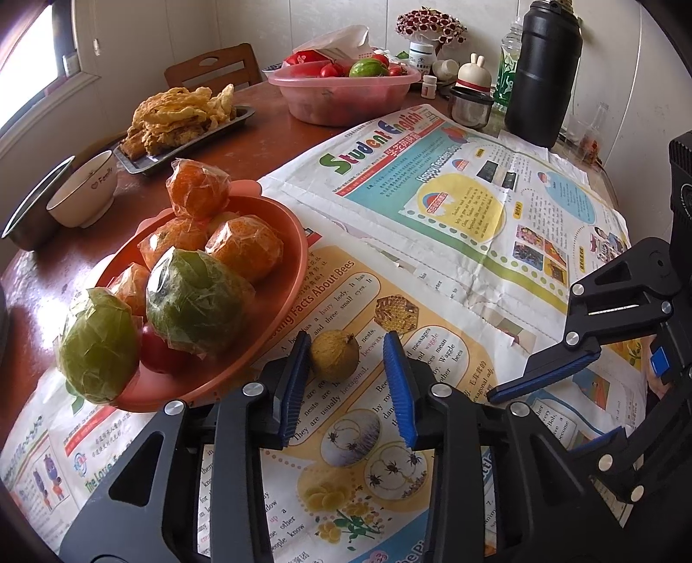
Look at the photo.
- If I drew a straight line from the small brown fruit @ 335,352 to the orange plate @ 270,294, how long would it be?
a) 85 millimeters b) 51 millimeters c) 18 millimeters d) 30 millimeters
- b
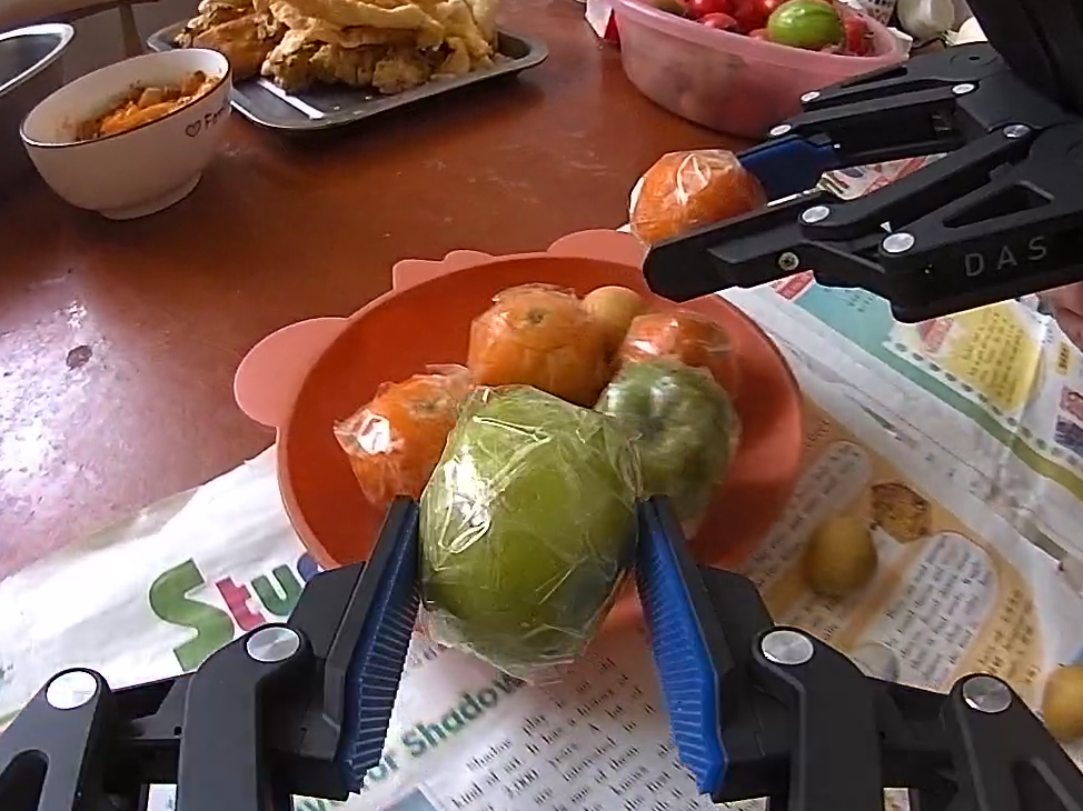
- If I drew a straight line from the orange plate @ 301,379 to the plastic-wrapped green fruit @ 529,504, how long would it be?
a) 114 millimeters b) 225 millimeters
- a
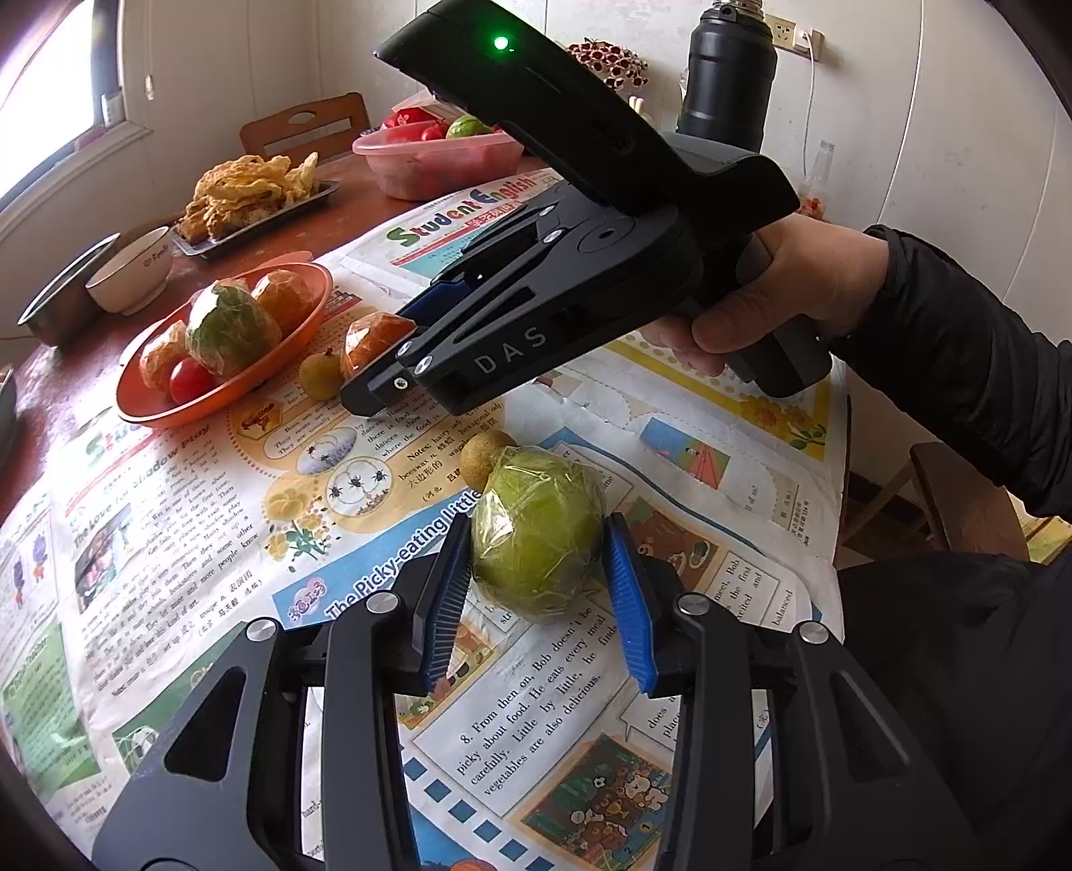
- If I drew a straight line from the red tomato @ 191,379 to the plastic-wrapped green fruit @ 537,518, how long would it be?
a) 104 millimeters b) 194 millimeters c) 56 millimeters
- b
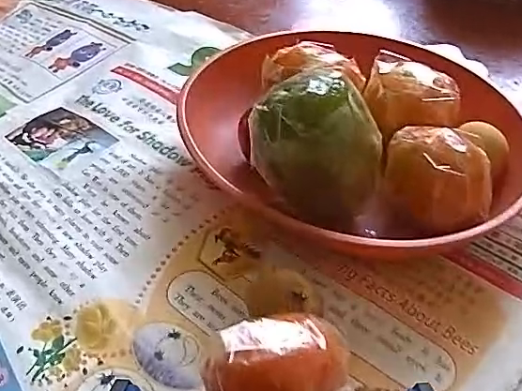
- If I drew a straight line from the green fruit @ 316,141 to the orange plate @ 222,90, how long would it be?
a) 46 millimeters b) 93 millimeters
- b
